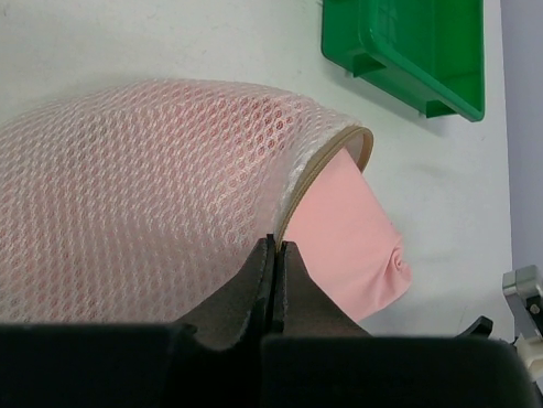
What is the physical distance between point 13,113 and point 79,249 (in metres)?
0.088

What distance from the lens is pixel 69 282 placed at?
0.573ft

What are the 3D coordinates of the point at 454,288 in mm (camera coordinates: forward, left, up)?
(552, -240, -111)

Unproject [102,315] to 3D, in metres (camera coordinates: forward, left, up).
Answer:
(0.171, 0.065, -0.043)

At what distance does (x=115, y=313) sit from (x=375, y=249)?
0.109 metres

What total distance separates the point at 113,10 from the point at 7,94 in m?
0.079

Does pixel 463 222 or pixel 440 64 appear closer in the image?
pixel 440 64

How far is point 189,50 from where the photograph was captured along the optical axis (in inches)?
11.26

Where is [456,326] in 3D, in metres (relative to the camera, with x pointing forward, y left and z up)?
(0.553, -0.243, -0.161)

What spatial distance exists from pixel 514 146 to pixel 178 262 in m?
0.787

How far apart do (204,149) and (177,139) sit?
13 mm

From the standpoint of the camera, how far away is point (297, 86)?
1.171ft

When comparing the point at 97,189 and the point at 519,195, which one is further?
the point at 519,195

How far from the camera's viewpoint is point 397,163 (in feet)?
1.522

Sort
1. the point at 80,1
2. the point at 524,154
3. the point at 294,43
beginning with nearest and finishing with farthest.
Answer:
the point at 80,1, the point at 294,43, the point at 524,154

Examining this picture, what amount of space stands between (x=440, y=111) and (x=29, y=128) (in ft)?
1.379

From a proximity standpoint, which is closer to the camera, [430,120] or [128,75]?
[128,75]

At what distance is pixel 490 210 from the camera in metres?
0.662

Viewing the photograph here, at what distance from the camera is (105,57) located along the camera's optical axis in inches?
9.69

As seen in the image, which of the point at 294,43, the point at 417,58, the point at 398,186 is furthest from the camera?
the point at 417,58

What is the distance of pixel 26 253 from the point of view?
0.179 meters

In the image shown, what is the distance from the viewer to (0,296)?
180 millimetres

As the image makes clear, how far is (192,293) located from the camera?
165mm
